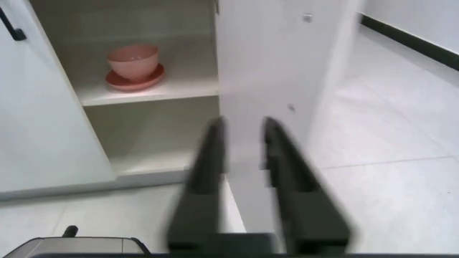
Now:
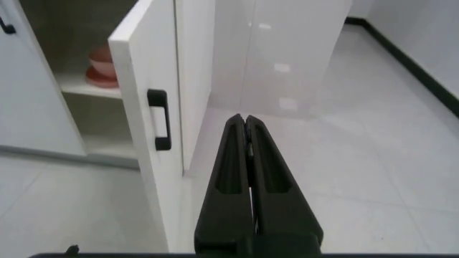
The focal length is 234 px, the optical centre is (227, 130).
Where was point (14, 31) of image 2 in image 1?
[24, 37]
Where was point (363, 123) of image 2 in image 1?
[376, 91]
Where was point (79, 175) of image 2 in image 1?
[108, 205]
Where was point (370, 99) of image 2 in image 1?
[371, 69]
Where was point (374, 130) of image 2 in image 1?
[388, 96]
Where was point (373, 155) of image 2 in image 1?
[398, 118]
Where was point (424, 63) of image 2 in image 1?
[405, 28]
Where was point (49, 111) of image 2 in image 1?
[68, 134]
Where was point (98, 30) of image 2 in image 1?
[95, 40]
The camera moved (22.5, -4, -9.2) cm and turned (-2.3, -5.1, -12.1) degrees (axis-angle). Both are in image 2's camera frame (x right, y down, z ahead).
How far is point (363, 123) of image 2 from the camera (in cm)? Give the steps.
Same point in image 1: (376, 91)
Lens distortion: small
With the camera's turn undone = (376, 91) rotated by (2.3, 5.1, 12.1) degrees = (414, 115)
Shift in x = 414 - 363 = 51 px
Pixels from centre = 414 - 227 = 187 px
Depth = (focal length * move right - pixels from centre * move ahead) / shift = (234 * 22.5 - 187 * (-9.2)) / 51 = (5265 - (-1720.4)) / 51 = 6985.4 / 51 = 137.0 cm
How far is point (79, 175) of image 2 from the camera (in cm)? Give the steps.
Same point in image 1: (108, 205)
Lens distortion: small
With the camera's turn undone = (108, 205) rotated by (2.3, 5.1, 12.1) degrees = (123, 169)
Shift in x = 123 - 79 = 44 px
Pixels from centre = 123 - 227 = -104 px
Depth = (focal length * move right - pixels from centre * move ahead) / shift = (234 * 22.5 - (-104) * (-9.2)) / 44 = (5265 - 956.8) / 44 = 4308.2 / 44 = 97.9 cm
